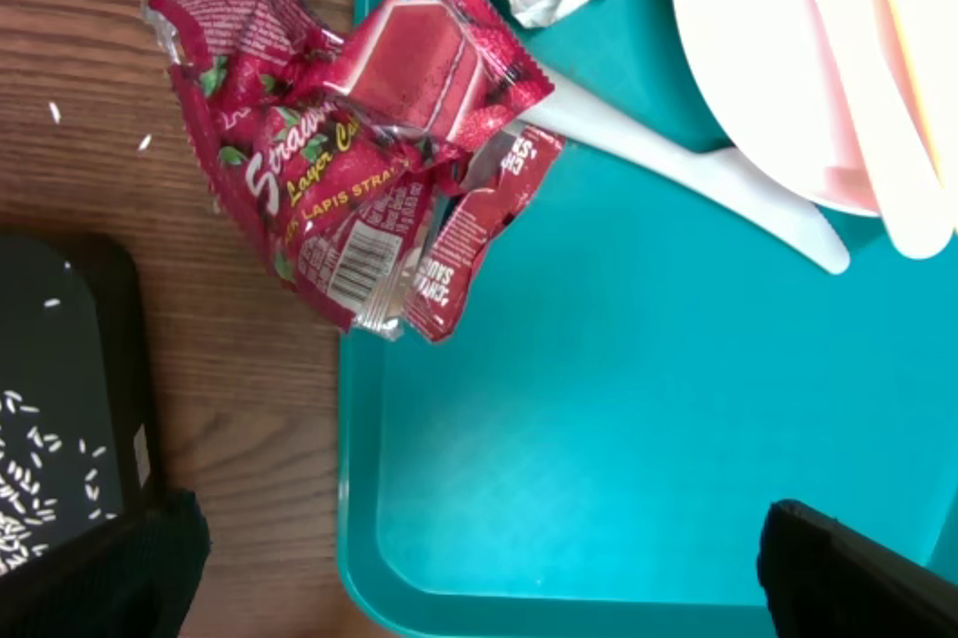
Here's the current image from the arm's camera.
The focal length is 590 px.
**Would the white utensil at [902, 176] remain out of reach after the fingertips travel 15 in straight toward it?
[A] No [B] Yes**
[A]

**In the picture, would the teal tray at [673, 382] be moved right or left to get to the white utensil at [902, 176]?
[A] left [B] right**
[B]

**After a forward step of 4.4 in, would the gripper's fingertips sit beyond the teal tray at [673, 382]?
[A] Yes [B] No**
[B]

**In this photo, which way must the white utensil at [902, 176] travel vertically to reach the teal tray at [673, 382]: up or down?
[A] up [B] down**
[B]

